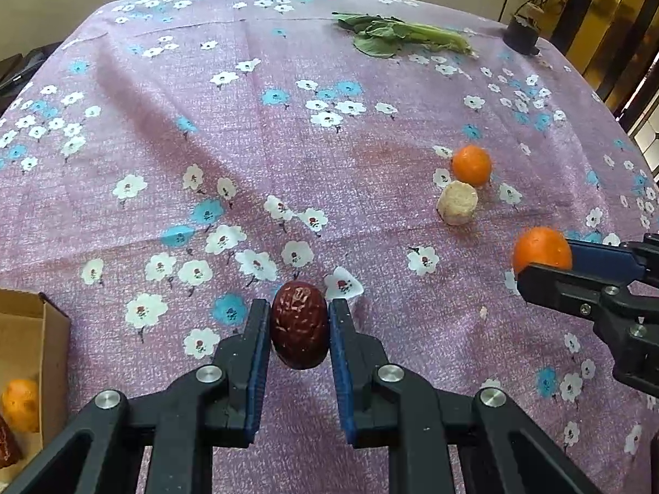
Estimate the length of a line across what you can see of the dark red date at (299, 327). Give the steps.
Real span ~ 3.3 cm
Edge pixels: (299, 280), (299, 370)
Apparent span = 370 - 280 = 90 px
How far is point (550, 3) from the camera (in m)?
0.906
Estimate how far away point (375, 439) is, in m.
0.066
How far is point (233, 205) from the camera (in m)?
0.219
